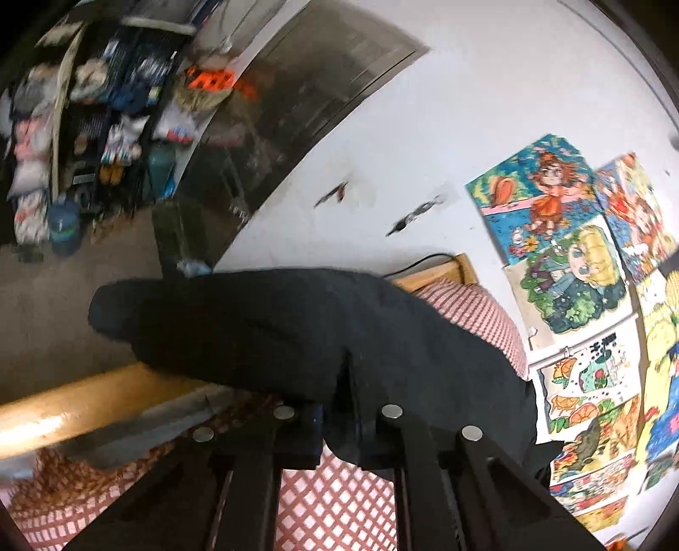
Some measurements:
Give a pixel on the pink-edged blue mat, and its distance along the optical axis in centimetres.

I don't see any pink-edged blue mat in this image.

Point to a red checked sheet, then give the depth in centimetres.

(x=339, y=499), 10.0 cm

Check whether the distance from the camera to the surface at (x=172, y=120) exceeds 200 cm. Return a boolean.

False

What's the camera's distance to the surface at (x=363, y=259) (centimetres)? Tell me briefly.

That's 84.5 cm.

